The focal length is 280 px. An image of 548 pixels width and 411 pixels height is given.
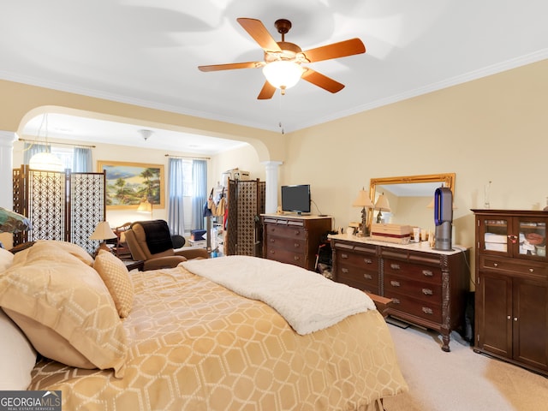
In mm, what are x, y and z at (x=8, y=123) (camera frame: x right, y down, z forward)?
(-2727, -839, 2836)

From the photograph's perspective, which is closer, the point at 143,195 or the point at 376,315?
the point at 376,315

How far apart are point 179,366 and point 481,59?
131 inches

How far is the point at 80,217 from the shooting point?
4.26 m

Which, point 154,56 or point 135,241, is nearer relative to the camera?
point 154,56

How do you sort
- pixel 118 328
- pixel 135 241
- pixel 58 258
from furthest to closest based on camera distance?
1. pixel 135 241
2. pixel 58 258
3. pixel 118 328

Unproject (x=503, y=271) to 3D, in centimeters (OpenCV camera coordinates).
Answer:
(194, 55, 234)

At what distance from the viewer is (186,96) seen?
3432mm

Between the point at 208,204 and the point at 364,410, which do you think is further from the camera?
the point at 208,204

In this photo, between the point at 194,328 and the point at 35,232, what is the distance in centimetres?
397

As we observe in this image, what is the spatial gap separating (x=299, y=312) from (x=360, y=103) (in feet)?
10.2

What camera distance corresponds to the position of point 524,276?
224 cm

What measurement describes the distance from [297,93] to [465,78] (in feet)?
5.79

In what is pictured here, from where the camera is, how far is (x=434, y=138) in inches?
123

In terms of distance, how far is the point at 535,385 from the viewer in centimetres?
203

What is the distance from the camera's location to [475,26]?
2.06 meters

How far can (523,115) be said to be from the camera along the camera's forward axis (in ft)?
8.32

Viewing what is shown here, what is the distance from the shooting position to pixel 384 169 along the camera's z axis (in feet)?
11.7

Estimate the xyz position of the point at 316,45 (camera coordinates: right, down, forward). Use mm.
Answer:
(362, -1365, 2363)

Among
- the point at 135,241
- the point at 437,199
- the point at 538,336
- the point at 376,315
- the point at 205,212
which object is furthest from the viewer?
the point at 205,212

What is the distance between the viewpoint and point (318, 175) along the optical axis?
445cm

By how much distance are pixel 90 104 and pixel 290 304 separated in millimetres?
3368

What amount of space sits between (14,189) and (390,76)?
190 inches
